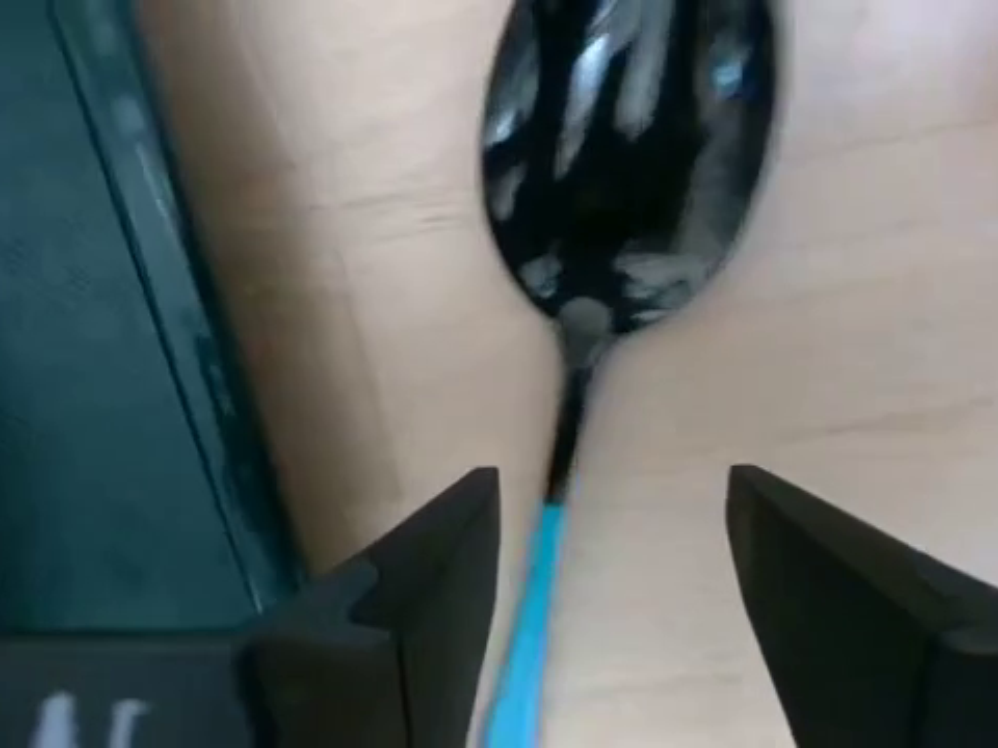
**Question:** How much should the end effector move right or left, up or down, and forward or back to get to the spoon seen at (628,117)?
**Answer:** Go 0.1 in to the right, 2.2 in up and 0.5 in forward.

